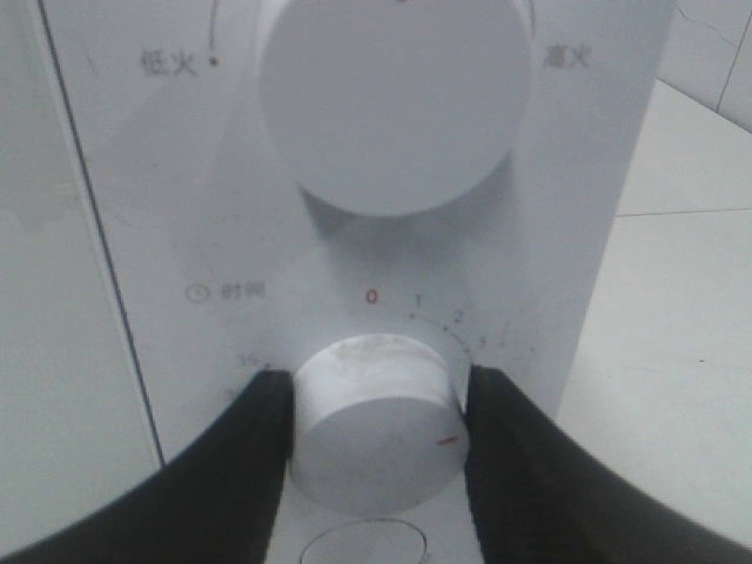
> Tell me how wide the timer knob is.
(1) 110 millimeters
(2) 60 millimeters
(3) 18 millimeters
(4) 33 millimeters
(4) 33 millimeters
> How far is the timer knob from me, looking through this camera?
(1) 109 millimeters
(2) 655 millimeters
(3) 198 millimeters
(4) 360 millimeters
(1) 109 millimeters
